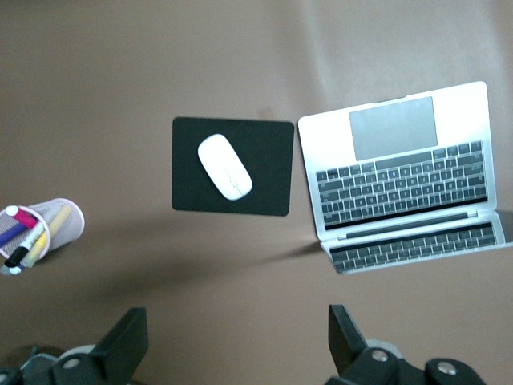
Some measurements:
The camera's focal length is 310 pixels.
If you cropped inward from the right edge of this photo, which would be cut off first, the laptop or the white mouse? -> the laptop
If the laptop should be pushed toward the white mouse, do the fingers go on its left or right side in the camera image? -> right
